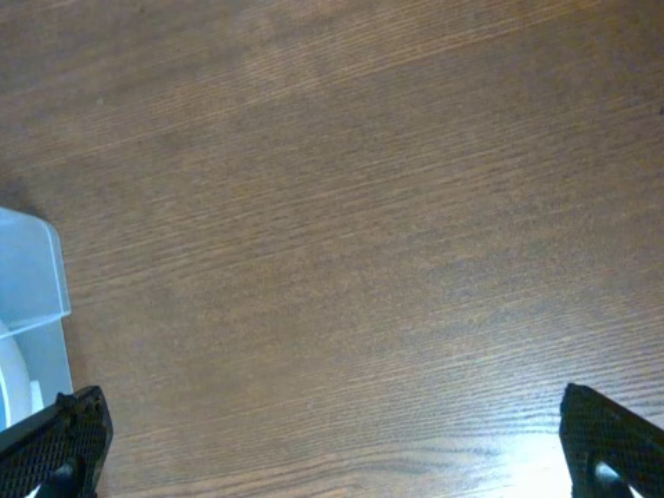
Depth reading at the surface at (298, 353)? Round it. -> 31 cm.
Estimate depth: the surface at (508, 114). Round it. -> 31 cm.
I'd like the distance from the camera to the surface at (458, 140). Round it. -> 31 cm.
